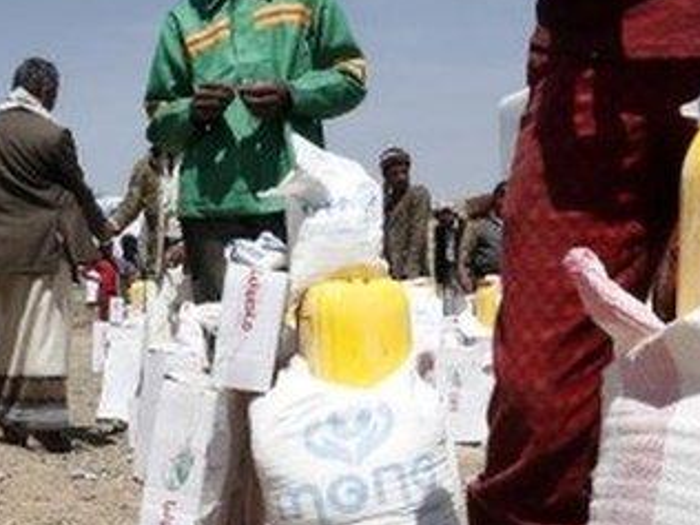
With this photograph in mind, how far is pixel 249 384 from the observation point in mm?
2890

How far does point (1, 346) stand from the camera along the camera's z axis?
6.22 meters

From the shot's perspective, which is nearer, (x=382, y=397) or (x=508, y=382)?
(x=508, y=382)

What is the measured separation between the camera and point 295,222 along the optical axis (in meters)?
3.02

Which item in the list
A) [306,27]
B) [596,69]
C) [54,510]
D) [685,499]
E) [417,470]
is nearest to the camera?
[685,499]

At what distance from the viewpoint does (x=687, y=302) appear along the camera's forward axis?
1.40 metres

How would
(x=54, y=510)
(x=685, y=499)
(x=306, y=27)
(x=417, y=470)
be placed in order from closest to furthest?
(x=685, y=499)
(x=417, y=470)
(x=306, y=27)
(x=54, y=510)

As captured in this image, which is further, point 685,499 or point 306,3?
point 306,3

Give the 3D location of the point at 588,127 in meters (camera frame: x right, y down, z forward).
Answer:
(0.31, -0.18, 1.81)

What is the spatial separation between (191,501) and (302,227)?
0.67 metres

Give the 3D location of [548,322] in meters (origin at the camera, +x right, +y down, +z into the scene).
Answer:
(0.26, 0.08, 1.83)

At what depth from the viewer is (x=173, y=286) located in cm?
612

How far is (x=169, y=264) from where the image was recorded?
625cm

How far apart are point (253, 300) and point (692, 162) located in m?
1.61

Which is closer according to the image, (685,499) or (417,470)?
(685,499)

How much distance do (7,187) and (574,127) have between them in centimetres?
472

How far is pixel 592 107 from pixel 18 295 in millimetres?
4724

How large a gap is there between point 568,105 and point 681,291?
19.3 inches

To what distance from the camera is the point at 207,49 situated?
336 cm

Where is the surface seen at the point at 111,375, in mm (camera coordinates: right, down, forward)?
(-1335, 634, 7267)

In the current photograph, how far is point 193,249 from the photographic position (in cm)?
346

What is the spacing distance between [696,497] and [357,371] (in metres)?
1.68

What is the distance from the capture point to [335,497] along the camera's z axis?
2.76 meters
